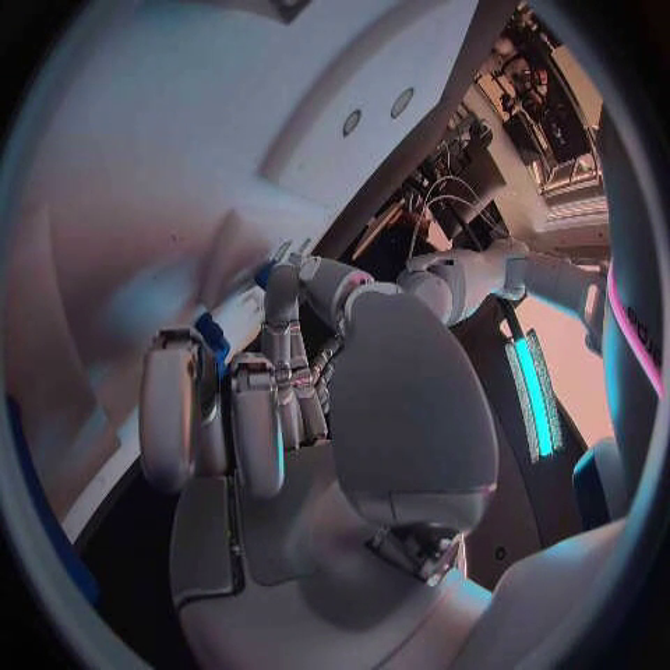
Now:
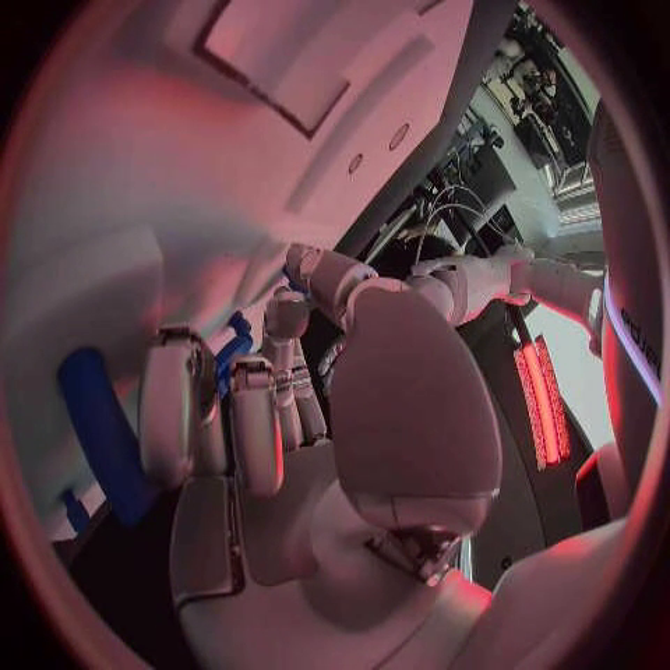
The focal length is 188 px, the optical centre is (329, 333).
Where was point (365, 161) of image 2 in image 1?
[363, 121]
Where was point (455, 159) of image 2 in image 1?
[445, 153]
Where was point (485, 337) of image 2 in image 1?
[475, 332]
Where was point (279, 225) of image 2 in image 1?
[252, 195]
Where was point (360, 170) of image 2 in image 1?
[357, 134]
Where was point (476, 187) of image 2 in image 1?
[466, 182]
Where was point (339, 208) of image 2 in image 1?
[330, 183]
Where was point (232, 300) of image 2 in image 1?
[195, 297]
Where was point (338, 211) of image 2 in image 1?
[328, 187]
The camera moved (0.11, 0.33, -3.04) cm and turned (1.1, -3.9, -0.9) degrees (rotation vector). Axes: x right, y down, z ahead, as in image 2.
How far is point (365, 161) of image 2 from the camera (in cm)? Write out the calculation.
In image 1: (363, 121)
Lens distortion: too large to triangulate
Estimated depth ≈ 11.5 cm
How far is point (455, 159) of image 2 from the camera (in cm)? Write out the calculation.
In image 1: (445, 153)
Lens distortion: too large to triangulate
Estimated depth ≈ 82.6 cm
